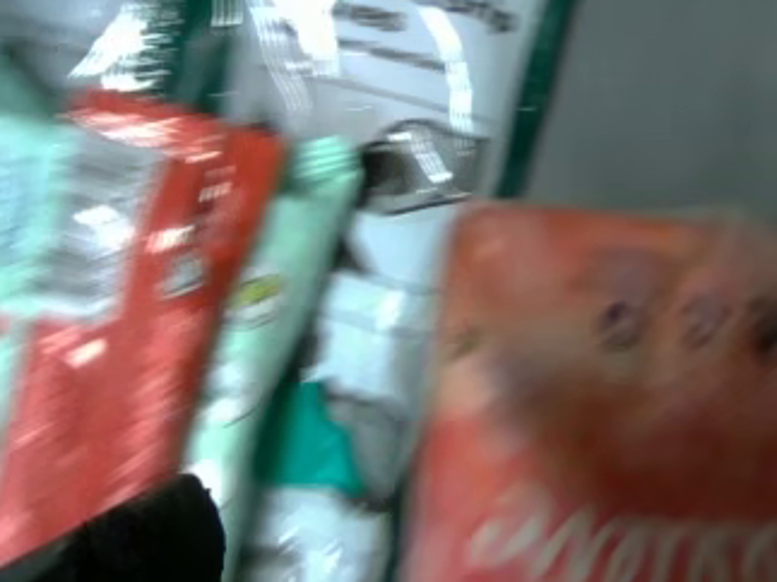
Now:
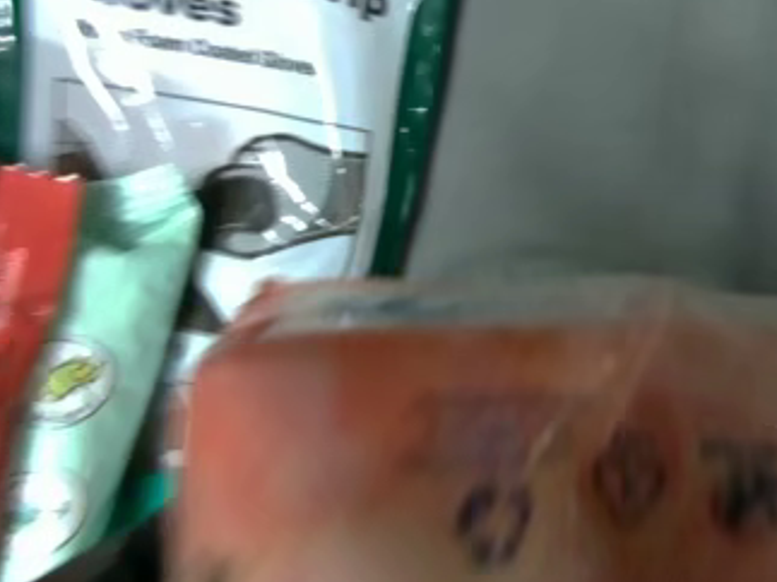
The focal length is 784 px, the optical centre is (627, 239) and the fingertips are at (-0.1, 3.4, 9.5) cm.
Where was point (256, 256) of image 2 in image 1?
[395, 214]
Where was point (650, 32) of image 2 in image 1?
[724, 59]
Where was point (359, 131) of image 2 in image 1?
[486, 121]
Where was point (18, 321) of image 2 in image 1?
[233, 240]
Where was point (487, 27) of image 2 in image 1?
[590, 48]
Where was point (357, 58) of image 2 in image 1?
[488, 64]
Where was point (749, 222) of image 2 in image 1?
out of view
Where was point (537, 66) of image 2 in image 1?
[628, 81]
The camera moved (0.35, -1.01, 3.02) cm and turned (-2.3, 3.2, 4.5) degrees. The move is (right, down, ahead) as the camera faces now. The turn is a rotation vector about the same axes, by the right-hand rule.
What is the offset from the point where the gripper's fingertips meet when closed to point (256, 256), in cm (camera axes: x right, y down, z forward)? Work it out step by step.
Match in image 1: (395, 214)
Lens distortion: small
Corrected for the turn = (395, 214) rotated by (2.3, -3.2, -4.5) degrees = (344, 202)
Shift in x = 344 - 256 = 88 px
Pixels from centre = 344 - 627 = -283 px
Depth = (focal length * move right - pixels from centre * move ahead) / shift = (784 * 0.35 - (-283) * 3.02) / 88 = (274.4 - (-854.66)) / 88 = 1129.06 / 88 = 12.8 cm
Right of the camera = (x - centre x) * depth / focal length = (256 - 627) * 12.8 / 784 = -6.1 cm
Down from the camera = (y - centre y) * depth / focal length = (256 - 239) * 12.8 / 784 = 0.3 cm
From the fingertips = (right, down, depth) - fingertips = (-6.1, 0.3, 12.8) - (-0.1, 3.4, 9.5) = (-6.0, -3.1, 3.3) cm
Is that point where the fingertips would close? no
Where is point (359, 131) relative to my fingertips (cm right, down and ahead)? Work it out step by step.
Match in image 1: (486, 121)
Lens distortion: small
Corrected for the turn = (486, 121) rotated by (2.3, -3.2, -4.5) degrees = (429, 100)
Shift in x = 429 - 359 = 70 px
Pixels from centre = 429 - 627 = -198 px
Depth = (focal length * move right - pixels from centre * move ahead) / shift = (784 * 0.35 - (-198) * 3.02) / 70 = (274.4 - (-597.96)) / 70 = 872.36 / 70 = 12.5 cm
Right of the camera = (x - centre x) * depth / focal length = (359 - 627) * 12.5 / 784 = -4.3 cm
Down from the camera = (y - centre y) * depth / focal length = (131 - 239) * 12.5 / 784 = -1.7 cm
From the fingertips = (right, down, depth) - fingertips = (-4.3, -1.7, 12.5) - (-0.1, 3.4, 9.5) = (-4.2, -5.1, 3.0) cm
Is that point where the fingertips would close? no
